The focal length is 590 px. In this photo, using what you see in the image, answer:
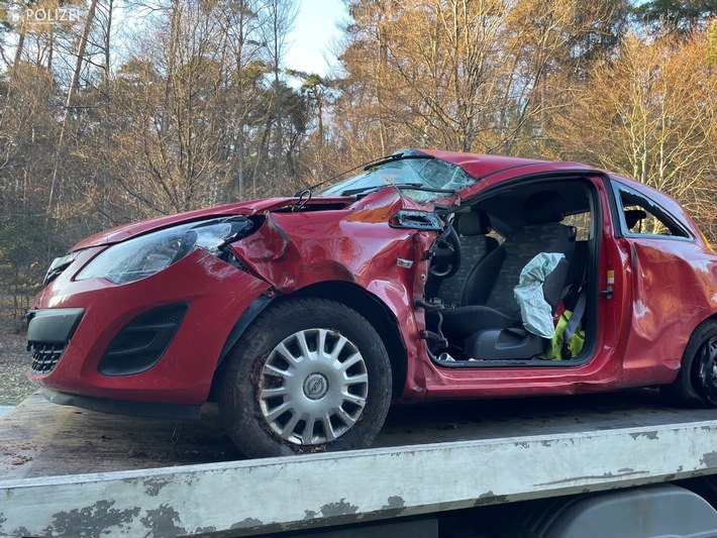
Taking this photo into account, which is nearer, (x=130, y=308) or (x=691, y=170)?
(x=130, y=308)

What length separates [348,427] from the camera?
2.24 meters

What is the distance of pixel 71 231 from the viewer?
13.7m

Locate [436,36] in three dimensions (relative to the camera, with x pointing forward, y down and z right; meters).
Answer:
(10.05, -3.97, 1.34)

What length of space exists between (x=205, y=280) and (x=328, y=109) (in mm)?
18993

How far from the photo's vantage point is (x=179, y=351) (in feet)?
6.70

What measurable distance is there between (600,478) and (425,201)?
138cm

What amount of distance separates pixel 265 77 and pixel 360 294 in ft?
45.8

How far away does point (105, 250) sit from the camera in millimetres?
2279

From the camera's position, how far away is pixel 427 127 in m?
10.6

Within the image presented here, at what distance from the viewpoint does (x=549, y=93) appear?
41.8ft

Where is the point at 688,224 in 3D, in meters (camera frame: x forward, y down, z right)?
(3.56, -0.27, 2.00)

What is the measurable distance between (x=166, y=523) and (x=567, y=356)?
2.36 metres

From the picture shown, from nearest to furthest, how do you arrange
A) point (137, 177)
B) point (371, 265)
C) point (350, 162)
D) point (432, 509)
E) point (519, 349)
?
point (432, 509)
point (371, 265)
point (519, 349)
point (137, 177)
point (350, 162)

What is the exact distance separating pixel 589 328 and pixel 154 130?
7.88m

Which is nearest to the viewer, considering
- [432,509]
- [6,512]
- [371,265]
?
[6,512]

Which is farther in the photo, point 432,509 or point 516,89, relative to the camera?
point 516,89

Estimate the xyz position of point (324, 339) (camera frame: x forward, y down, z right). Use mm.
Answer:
(2205, 265, -127)

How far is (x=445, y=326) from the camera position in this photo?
3.15 m

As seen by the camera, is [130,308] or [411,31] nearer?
[130,308]

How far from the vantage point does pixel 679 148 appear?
1605 centimetres

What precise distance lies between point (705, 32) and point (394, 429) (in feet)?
66.2

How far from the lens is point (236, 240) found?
2170mm
